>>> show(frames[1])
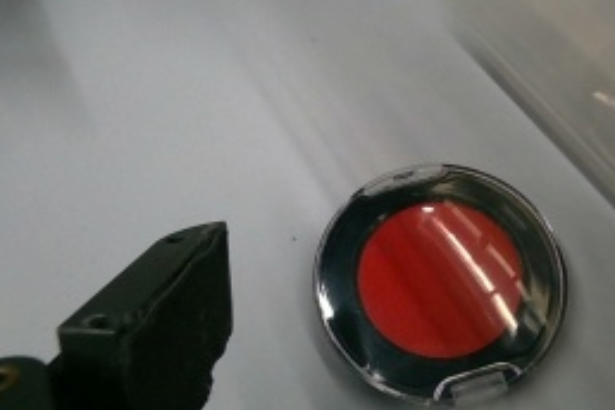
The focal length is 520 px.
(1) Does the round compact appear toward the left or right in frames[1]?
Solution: right
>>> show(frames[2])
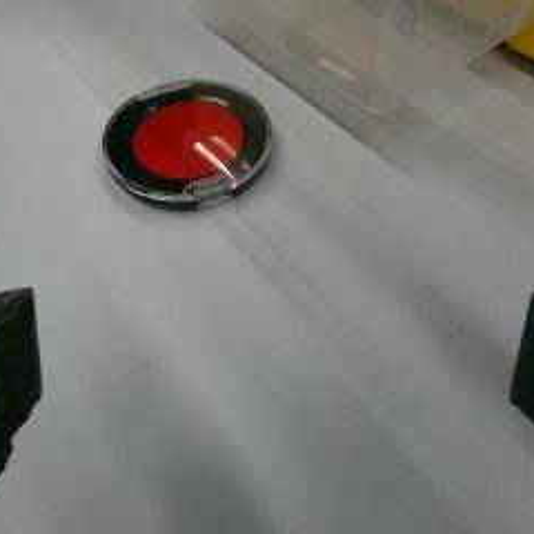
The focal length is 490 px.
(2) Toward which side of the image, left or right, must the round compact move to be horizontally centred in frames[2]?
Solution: right
